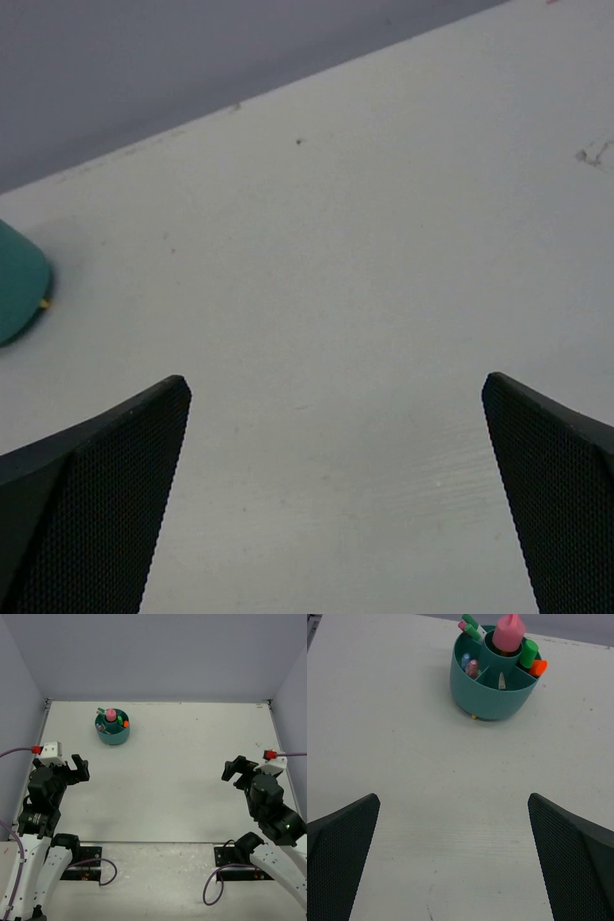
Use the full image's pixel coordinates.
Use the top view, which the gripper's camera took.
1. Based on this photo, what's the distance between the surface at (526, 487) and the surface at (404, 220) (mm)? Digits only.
394
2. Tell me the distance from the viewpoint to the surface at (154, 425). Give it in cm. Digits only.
12
